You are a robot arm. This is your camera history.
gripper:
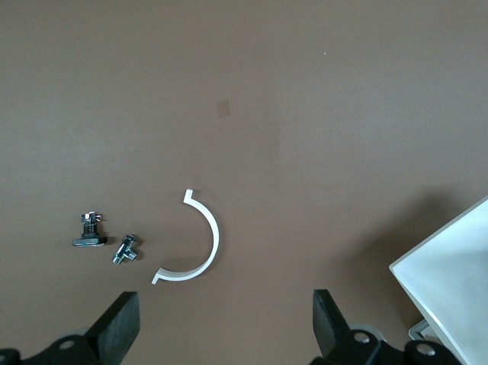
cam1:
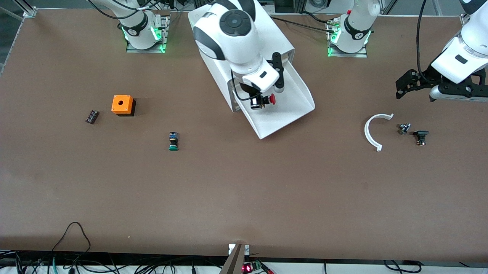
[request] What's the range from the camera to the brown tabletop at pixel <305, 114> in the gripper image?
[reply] 21.7 in
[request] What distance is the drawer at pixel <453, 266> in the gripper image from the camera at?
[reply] 16.7 in
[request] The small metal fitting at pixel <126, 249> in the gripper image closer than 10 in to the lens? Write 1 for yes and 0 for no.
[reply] 0
